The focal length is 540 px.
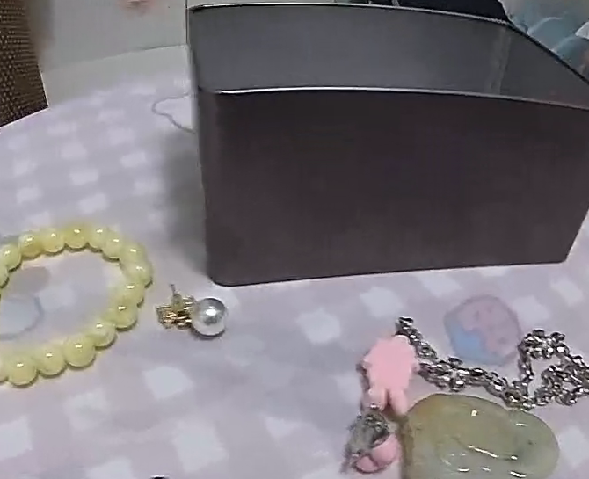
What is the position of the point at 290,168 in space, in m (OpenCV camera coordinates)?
(-0.001, -0.020, 0.150)

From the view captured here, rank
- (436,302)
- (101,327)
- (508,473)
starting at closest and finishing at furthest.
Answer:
(508,473)
(101,327)
(436,302)

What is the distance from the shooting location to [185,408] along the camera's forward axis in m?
0.14

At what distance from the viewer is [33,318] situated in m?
0.16

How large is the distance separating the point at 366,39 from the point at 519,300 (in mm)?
124

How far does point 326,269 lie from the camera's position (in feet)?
0.58

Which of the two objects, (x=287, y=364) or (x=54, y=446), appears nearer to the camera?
(x=54, y=446)

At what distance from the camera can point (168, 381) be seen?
0.14 meters

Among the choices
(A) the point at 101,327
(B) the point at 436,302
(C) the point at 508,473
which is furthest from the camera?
(B) the point at 436,302

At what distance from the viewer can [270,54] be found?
0.717ft

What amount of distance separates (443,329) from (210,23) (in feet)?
0.47

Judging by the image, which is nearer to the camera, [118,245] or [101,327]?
[101,327]

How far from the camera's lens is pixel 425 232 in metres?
0.17

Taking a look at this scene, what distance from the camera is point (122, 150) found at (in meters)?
0.24

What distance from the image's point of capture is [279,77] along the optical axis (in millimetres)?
227

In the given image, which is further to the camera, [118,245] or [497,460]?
[118,245]

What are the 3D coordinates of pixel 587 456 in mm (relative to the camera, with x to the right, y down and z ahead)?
(87, 58, 131)

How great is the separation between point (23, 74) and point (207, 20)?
0.72 metres

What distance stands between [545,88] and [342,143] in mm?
115

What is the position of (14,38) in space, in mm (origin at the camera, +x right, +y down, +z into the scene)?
(-420, -338, 723)

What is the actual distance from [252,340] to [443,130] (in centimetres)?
8.3

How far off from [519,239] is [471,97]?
6.5cm

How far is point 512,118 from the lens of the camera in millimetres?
150
